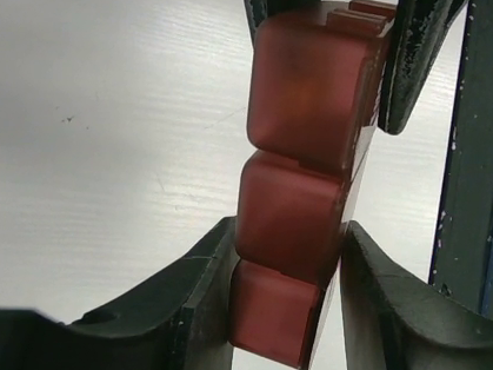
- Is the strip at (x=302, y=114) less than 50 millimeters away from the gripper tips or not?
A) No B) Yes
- A
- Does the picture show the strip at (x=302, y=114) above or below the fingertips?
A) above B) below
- A
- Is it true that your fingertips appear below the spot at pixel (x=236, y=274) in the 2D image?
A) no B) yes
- A
